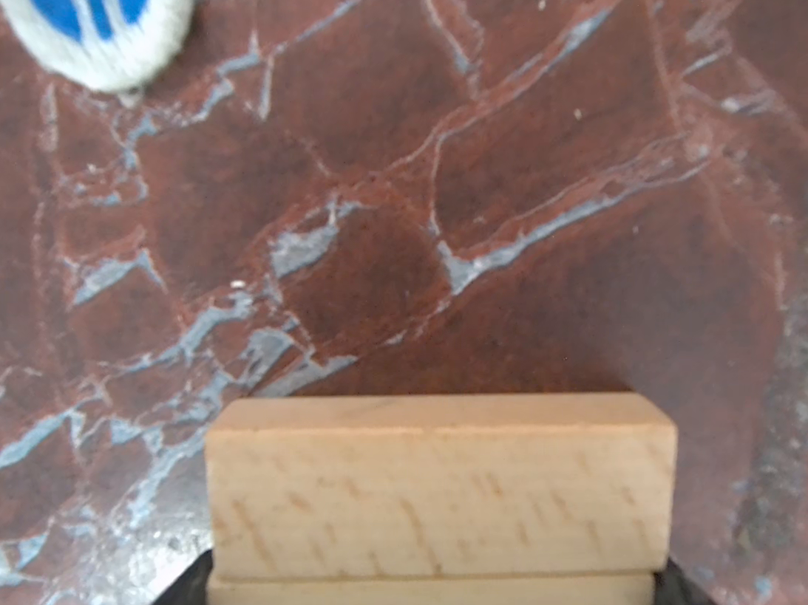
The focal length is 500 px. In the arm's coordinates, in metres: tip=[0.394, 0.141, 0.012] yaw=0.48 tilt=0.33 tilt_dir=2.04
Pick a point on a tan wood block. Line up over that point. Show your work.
Tan wood block: pixel (455, 484)
Where the gripper would land: (419, 574)
Offset right in the image ≈ 0.005 m
Offset up in the image ≈ 0.023 m
Image right, in the arm's axes = (cos(yaw), sin(yaw)) = (cos(0.48), sin(0.48)) = (0.887, 0.462)
Image up, in the arm's axes = (-sin(yaw), cos(yaw)) = (-0.462, 0.887)
Move = offset right · image right + offset up · image up = 0.005 · (0.887, 0.462) + 0.023 · (-0.462, 0.887) = (-0.006, 0.023) m
Goal = tip + move = (0.394, 0.141) + (-0.006, 0.023) = (0.388, 0.164) m
Distance to move = √((-0.006)² + 0.023²) = 0.024 m
Lined up before the move (within 0.02 m)? 0.024 ≥ 0.02, so no
